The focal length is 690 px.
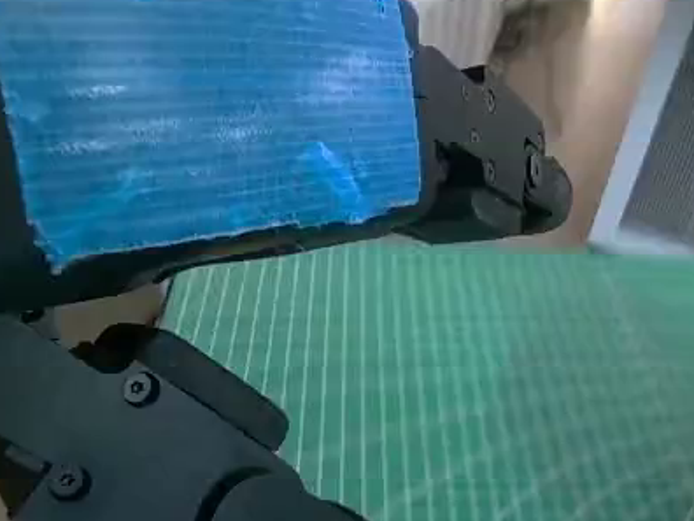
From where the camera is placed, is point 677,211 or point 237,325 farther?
point 677,211

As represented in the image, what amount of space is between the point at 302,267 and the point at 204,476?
329 millimetres

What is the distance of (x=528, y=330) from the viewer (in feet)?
1.250

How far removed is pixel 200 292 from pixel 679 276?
0.299 m

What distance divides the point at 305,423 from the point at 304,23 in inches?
10.74

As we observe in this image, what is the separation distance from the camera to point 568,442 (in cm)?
31.9

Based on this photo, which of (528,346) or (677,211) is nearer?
(528,346)

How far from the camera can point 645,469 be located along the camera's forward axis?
0.307 meters

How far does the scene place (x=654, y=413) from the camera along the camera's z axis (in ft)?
1.098

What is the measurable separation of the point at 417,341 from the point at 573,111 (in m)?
1.708

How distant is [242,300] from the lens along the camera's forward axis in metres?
0.390

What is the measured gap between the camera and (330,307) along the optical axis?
0.389m

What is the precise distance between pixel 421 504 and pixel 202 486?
0.222 meters

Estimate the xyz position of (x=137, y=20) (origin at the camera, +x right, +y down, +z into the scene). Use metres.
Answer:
(-0.017, -0.020, 0.060)

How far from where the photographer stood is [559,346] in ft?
1.219

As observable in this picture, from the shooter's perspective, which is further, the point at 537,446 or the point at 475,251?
the point at 475,251

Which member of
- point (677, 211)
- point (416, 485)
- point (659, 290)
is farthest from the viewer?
point (677, 211)

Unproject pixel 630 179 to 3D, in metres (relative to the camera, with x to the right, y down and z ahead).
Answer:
(0.569, -0.164, 1.346)

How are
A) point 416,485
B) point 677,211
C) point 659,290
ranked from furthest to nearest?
point 677,211 → point 659,290 → point 416,485

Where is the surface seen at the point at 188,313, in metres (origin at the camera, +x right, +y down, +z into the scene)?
(-0.084, 0.029, 0.380)

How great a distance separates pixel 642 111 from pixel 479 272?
1008mm

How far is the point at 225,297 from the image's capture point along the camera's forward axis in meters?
0.392

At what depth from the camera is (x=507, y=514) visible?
0.287 metres
